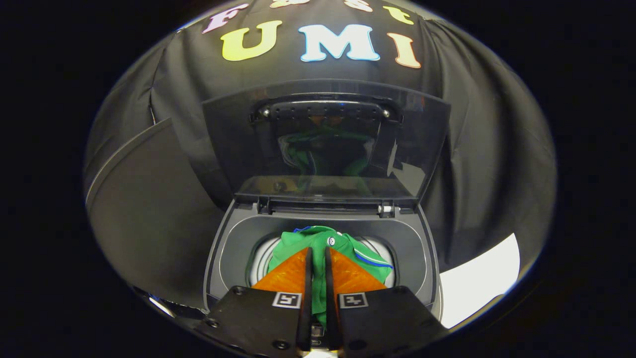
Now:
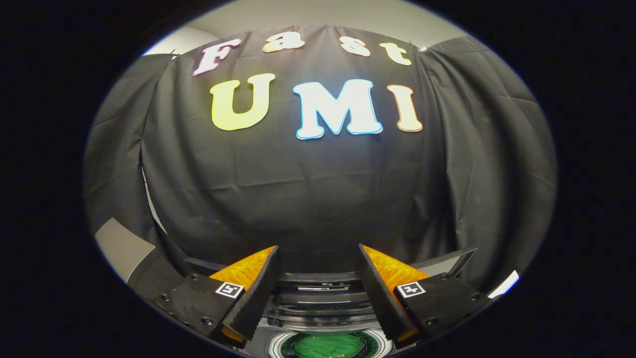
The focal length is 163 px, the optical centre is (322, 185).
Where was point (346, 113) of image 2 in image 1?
[346, 45]
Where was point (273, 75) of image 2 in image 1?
[280, 21]
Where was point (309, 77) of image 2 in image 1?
[313, 22]
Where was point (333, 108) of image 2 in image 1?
[335, 41]
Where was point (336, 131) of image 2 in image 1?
[336, 56]
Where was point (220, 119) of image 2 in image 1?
[230, 54]
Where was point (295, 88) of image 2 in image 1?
[300, 29]
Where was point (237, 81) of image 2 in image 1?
[247, 28]
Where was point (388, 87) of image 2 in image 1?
[388, 34]
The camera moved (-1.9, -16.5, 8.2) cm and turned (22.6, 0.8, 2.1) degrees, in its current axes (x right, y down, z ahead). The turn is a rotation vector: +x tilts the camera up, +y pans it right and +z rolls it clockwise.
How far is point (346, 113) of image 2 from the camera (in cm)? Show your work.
Same point in image 1: (346, 45)
Lens distortion: too large to triangulate
Estimated depth ≈ 63.5 cm
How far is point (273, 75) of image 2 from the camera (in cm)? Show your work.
Same point in image 1: (280, 21)
Lens distortion: too large to triangulate
Estimated depth ≈ 57.8 cm
